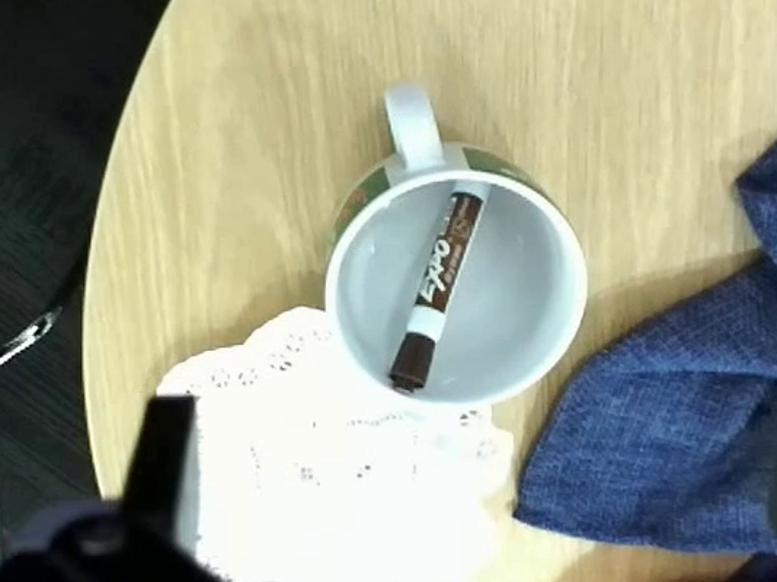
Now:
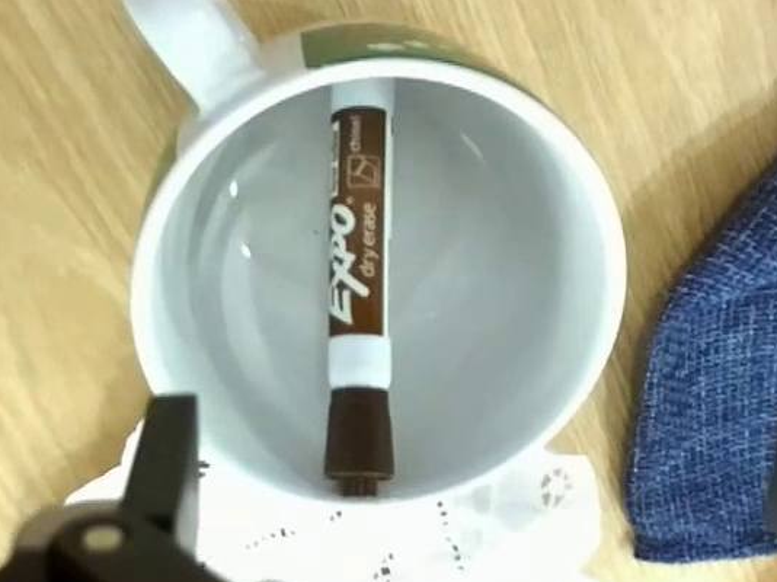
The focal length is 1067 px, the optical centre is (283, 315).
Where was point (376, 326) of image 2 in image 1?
[442, 308]
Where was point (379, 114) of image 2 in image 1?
[478, 201]
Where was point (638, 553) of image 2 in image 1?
[515, 513]
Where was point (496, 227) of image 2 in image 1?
[513, 284]
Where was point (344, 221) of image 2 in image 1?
[443, 249]
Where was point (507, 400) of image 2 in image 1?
[490, 373]
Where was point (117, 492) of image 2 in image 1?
[240, 359]
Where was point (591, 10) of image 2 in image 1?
[602, 188]
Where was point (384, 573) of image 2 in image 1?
[367, 468]
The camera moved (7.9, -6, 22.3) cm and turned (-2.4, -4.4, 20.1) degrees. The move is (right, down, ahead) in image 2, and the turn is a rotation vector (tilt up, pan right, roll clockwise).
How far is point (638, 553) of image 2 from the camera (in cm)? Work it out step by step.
In image 1: (515, 513)
Lens distortion: small
Corrected for the turn = (515, 513) rotated by (2.4, 4.4, -20.1) degrees = (647, 364)
Shift in y = 364 - 553 = -189 px
Pixels from centre = 364 - 315 = 49 px
Depth = (focal length * move down - pixels from centre * move ahead) / shift = (1067 * (-6) - 49 * 22.3) / (-189) = (-6402 - 1092.7) / (-189) = -7494.7 / (-189) = 39.7 cm
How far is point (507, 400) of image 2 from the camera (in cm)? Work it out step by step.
In image 1: (490, 373)
Lens distortion: small
Corrected for the turn = (490, 373) rotated by (2.4, 4.4, -20.1) degrees = (575, 239)
Shift in y = 239 - 400 = -161 px
Pixels from centre = 239 - 315 = -76 px
Depth = (focal length * move down - pixels from centre * move ahead) / shift = (1067 * (-6) - (-76) * 22.3) / (-161) = (-6402 - (-1694.8)) / (-161) = -4707.2 / (-161) = 29.2 cm
